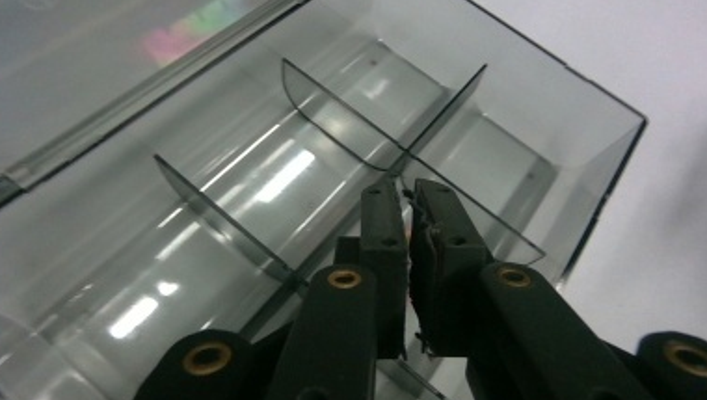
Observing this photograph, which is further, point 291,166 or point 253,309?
point 291,166

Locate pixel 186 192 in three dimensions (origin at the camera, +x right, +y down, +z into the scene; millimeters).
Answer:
(-57, -3, 140)

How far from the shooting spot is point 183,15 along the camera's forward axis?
192 mm

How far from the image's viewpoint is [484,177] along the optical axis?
173 mm

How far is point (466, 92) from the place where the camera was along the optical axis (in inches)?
6.82

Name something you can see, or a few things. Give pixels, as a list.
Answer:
- long divider (473,207)
- short cross wall (345,118)

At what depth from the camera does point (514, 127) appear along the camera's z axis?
18.1 cm

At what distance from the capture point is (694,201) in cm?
18.5

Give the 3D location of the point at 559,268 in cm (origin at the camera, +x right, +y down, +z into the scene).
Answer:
(6.1, 2.0, 11.7)

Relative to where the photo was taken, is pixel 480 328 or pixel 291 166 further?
pixel 291 166

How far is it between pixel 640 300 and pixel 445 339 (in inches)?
5.16

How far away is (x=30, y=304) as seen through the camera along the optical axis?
5.12 inches

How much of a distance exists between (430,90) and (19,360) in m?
0.181

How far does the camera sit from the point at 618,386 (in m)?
0.046

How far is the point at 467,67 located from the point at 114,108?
0.442 feet

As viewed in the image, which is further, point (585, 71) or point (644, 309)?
point (585, 71)

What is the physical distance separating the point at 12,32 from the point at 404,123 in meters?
0.169

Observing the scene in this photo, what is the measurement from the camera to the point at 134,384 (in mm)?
123
